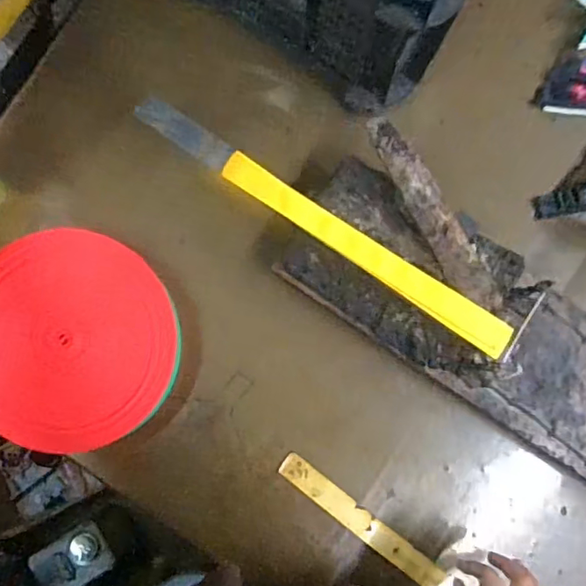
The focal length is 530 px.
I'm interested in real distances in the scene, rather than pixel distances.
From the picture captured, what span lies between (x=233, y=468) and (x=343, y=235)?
28.7 centimetres

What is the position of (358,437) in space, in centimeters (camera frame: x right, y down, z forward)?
(7.3, 16.7, 60.8)

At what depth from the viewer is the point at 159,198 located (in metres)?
0.66

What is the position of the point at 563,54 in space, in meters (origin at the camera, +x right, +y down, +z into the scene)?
(0.299, -0.261, 0.700)

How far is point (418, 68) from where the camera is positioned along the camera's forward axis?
0.64 m

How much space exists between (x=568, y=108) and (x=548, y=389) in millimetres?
321

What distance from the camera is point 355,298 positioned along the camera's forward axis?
59.5cm

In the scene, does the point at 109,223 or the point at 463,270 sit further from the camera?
the point at 109,223

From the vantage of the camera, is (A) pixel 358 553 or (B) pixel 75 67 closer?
(A) pixel 358 553

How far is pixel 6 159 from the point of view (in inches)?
24.82

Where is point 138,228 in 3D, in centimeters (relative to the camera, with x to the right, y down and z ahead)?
(-19.4, -7.8, 65.9)

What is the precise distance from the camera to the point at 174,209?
657mm

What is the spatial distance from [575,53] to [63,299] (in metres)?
0.63

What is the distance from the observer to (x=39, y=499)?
124.0 cm

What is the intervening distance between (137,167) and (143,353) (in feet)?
0.80

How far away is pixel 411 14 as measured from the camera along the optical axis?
52.1 centimetres

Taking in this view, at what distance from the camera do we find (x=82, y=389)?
54.4 centimetres

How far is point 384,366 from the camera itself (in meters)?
0.62

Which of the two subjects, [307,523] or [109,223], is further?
[109,223]

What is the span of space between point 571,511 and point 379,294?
321 mm

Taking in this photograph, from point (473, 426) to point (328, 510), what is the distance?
0.19 metres
